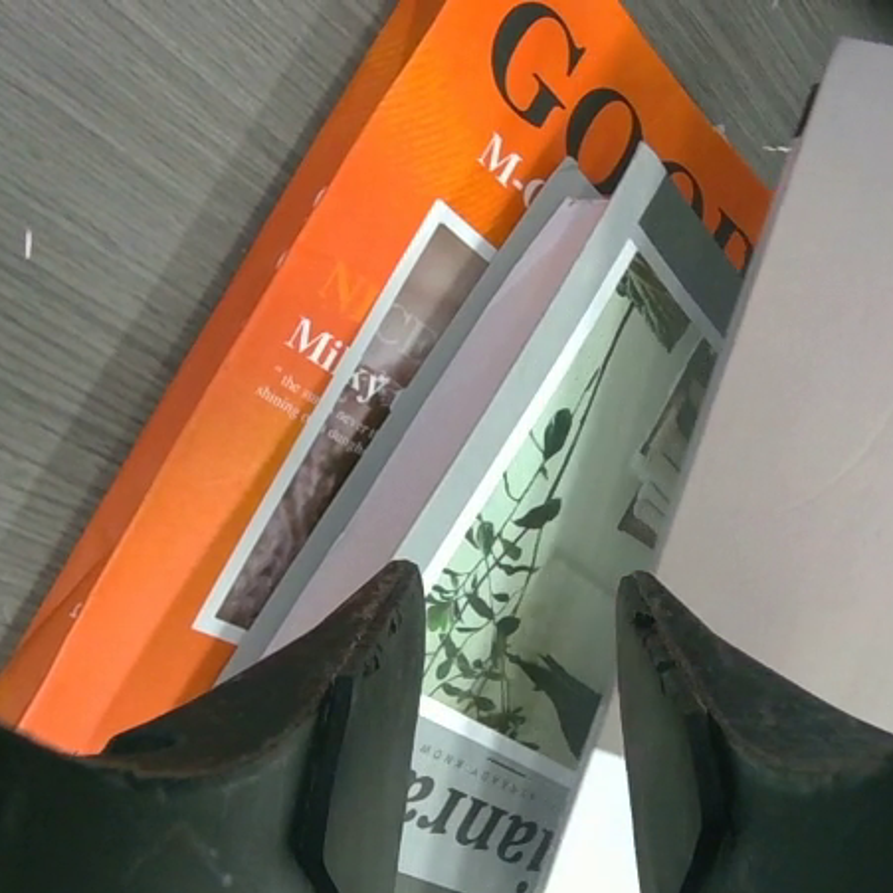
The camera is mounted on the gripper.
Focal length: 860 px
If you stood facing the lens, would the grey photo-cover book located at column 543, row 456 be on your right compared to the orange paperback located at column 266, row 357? No.
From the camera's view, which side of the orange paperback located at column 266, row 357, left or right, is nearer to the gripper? Right.
